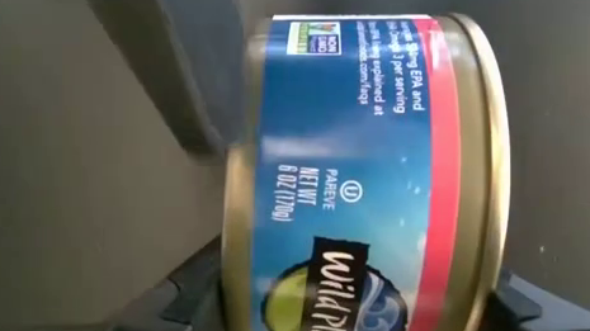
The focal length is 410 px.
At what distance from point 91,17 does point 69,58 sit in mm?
21

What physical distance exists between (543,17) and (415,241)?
0.467 ft

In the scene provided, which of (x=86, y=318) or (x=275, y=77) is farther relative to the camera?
(x=86, y=318)

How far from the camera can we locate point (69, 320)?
0.472ft

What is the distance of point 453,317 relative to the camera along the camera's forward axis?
68mm

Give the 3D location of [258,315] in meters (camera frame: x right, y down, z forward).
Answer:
(-0.006, 0.026, 0.072)

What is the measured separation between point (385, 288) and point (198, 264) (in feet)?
0.12

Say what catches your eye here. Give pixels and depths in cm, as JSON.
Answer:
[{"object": "tin", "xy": [368, 197], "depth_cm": 6.3}]

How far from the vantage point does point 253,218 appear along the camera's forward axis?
0.07m

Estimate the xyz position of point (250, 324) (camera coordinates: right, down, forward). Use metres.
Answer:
(-0.008, 0.029, 0.074)

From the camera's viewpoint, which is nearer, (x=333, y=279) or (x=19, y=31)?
(x=333, y=279)

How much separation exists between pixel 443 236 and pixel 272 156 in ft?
0.10

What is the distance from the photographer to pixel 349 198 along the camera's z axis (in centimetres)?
6.3

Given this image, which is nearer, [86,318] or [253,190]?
[253,190]

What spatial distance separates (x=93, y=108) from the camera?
0.536 feet

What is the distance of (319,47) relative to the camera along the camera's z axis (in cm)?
7.2

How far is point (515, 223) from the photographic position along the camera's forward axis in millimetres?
142

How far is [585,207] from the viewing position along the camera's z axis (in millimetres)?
142
